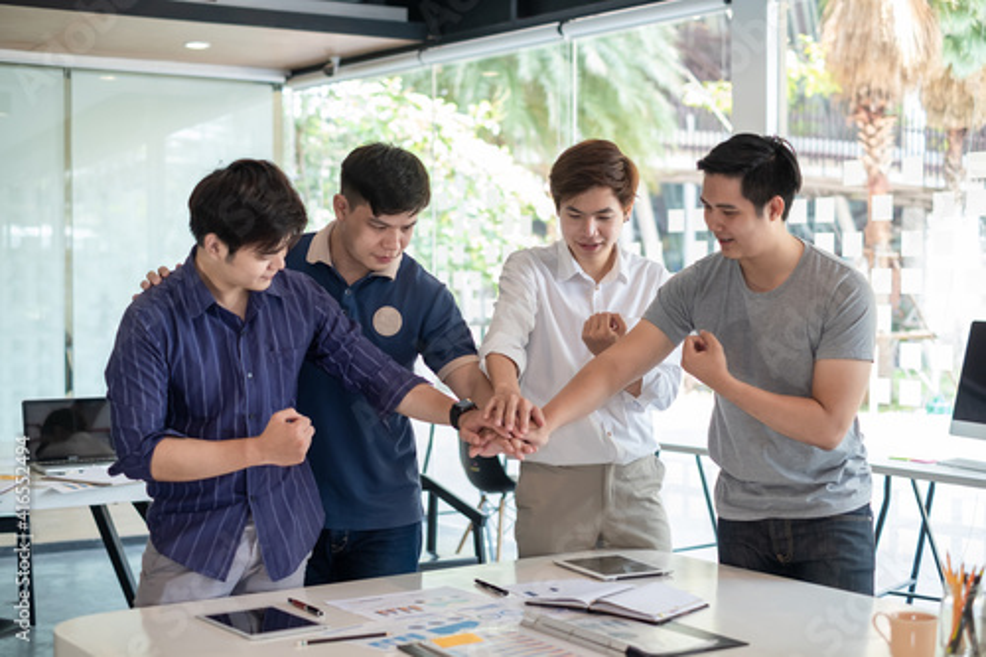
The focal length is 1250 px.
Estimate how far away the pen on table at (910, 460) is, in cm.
454.9
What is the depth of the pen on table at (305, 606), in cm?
230.0
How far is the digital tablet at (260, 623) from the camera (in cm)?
218.2
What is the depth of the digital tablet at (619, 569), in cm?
263.9
